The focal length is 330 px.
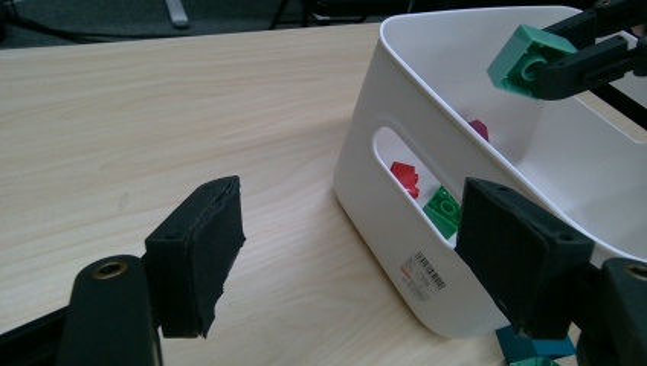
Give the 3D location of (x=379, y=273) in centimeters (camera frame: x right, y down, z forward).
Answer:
(4.5, 7.2, 25.9)

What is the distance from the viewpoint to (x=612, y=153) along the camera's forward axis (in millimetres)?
305

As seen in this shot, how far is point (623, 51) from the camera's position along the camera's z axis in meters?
0.168

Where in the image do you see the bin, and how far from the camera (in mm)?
[397, 252], 222 mm

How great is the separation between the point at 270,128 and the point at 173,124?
0.091 meters

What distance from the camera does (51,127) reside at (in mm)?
278

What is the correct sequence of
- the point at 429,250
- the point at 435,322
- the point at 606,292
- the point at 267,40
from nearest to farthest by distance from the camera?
the point at 606,292 < the point at 429,250 < the point at 435,322 < the point at 267,40

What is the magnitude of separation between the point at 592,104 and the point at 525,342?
0.464 m

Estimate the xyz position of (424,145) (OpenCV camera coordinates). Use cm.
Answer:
(5.3, -1.9, 17.1)

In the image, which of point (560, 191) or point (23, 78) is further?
point (560, 191)

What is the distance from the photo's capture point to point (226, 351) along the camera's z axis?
20.3 cm

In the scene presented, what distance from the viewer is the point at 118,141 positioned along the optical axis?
11.16 inches

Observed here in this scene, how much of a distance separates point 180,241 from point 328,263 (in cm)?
20.0

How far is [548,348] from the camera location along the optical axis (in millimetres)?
216

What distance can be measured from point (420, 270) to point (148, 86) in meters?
0.308

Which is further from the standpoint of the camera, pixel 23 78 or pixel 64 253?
pixel 23 78

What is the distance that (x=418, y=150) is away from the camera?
0.176 m

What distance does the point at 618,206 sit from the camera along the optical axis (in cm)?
30.6
